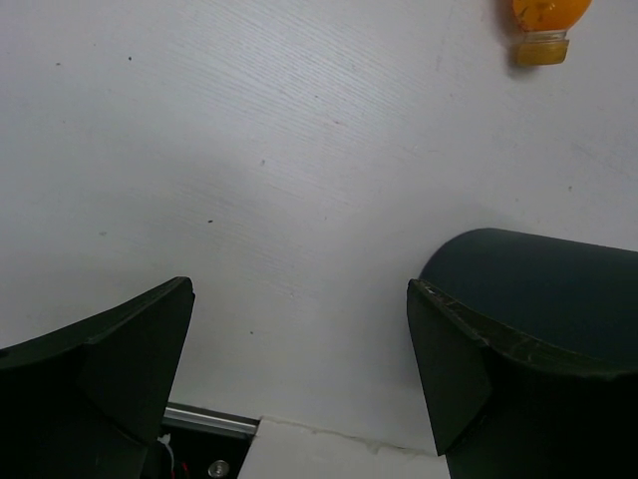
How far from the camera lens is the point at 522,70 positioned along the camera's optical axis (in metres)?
0.381

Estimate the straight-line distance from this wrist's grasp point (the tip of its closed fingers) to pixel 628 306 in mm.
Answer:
193

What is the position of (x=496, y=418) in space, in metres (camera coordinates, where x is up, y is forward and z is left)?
(-0.034, 0.076, -0.036)

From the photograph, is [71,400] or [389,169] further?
[389,169]

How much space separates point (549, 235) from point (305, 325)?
0.950 ft

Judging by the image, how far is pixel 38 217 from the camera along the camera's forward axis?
0.303m

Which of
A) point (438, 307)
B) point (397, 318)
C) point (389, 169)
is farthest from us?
point (397, 318)

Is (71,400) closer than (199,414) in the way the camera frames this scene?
Yes

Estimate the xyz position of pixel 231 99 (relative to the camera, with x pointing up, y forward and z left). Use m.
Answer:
(0.118, 0.320, 0.065)

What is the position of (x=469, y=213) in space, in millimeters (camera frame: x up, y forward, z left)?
(31, 399, -161)

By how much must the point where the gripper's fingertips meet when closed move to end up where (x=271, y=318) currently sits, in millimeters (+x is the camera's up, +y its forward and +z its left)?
(-54, 219, 32)

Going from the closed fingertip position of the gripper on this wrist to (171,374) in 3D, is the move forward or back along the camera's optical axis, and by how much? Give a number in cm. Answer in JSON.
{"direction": "back", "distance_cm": 1.9}

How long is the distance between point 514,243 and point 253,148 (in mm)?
236

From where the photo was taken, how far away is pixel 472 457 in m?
0.090

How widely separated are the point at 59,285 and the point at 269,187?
0.191 m

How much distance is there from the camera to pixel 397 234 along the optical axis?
1.257 ft

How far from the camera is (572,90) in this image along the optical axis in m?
0.400

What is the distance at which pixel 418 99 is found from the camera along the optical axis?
14.18 inches

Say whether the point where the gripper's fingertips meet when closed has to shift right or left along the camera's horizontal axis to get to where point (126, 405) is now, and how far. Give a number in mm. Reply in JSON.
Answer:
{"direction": "left", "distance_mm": 42}

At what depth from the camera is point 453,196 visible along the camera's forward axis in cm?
39.0

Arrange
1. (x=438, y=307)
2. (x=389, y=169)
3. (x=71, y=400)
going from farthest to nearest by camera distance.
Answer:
(x=389, y=169), (x=438, y=307), (x=71, y=400)

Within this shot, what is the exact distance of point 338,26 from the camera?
12.95 inches

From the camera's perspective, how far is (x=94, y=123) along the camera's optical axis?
0.981ft

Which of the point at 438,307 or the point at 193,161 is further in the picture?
the point at 193,161

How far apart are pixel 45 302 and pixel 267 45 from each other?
0.912ft

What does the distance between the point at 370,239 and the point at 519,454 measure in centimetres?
31.0

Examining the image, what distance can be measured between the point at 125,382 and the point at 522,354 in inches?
3.62
